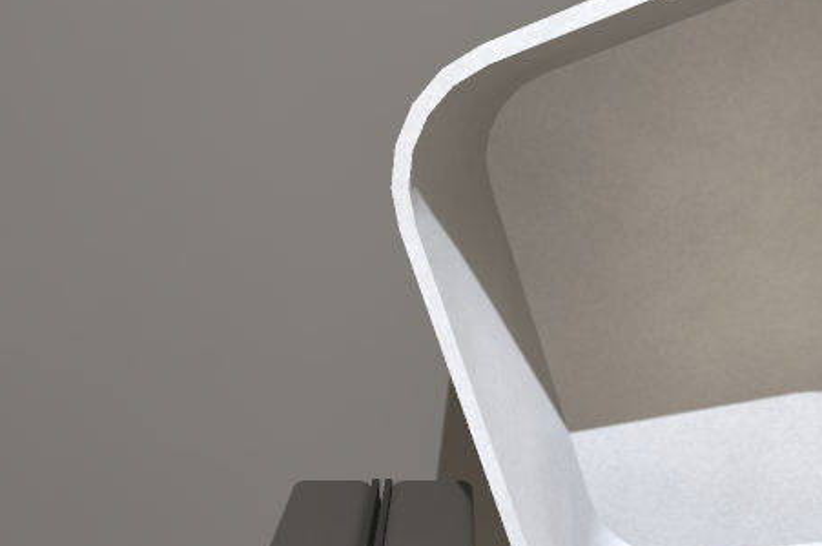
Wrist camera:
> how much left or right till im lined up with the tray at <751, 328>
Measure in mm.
Right 59 millimeters
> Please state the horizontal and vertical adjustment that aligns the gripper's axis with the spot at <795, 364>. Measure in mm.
Right 66 millimeters and up 25 millimeters
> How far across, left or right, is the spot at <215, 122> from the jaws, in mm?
Left 34 millimeters
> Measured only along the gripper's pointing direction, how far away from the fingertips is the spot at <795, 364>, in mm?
10 millimeters
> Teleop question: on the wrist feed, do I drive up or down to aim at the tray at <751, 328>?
Up
